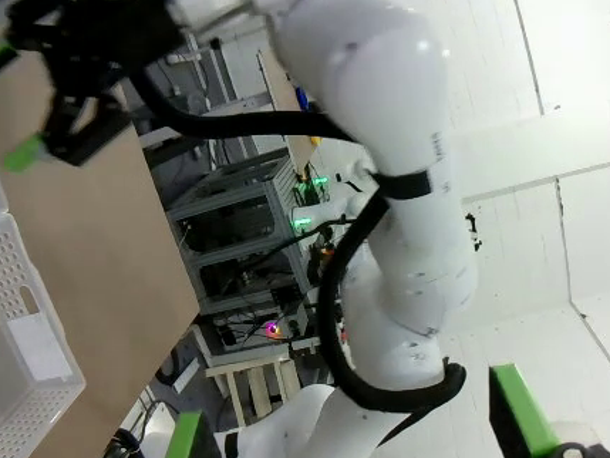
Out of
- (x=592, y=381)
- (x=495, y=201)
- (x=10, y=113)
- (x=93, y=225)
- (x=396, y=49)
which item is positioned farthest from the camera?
(x=495, y=201)

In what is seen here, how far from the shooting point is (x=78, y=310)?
671mm

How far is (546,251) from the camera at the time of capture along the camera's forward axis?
14.072 feet

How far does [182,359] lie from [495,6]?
3.439 meters

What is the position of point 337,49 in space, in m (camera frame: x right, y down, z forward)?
(0.018, -0.106, 0.292)

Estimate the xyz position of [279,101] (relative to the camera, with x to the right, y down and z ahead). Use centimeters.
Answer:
(-11.3, -54.9, 218.6)

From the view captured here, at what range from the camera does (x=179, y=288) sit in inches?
38.44

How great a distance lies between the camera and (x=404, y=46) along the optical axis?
284mm

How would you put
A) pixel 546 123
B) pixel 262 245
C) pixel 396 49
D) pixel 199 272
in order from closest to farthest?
pixel 396 49 → pixel 262 245 → pixel 199 272 → pixel 546 123

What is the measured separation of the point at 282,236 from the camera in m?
2.458

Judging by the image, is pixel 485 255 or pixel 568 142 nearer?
pixel 568 142

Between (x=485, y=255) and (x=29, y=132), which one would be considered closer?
(x=29, y=132)

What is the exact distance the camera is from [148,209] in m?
0.930

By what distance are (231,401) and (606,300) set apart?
11.434 ft

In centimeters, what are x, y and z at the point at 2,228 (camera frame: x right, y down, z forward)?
(-32.4, -0.4, 48.8)

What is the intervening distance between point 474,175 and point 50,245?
4.010 metres

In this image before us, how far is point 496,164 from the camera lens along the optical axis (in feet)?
13.549

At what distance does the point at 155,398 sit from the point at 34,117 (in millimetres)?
600

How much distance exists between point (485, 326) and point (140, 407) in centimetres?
426.1

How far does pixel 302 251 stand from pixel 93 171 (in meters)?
1.796

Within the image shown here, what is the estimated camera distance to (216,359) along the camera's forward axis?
2.819 metres

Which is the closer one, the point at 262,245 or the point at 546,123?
the point at 262,245

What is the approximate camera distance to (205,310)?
8.874 ft
